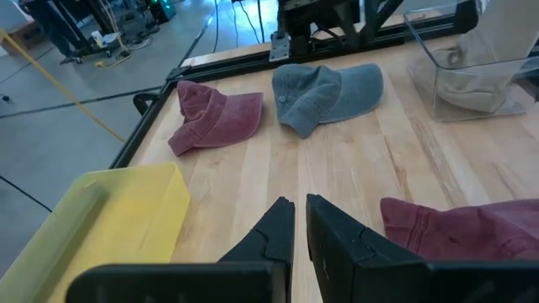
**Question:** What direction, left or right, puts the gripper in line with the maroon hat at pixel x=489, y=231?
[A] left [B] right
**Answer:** [B] right

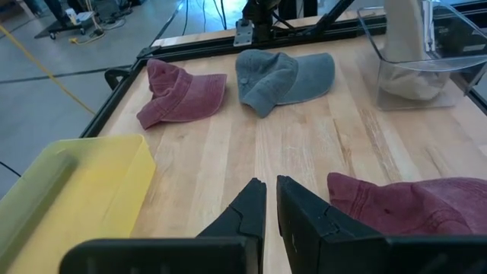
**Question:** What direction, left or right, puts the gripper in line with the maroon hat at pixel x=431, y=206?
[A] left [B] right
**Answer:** [B] right

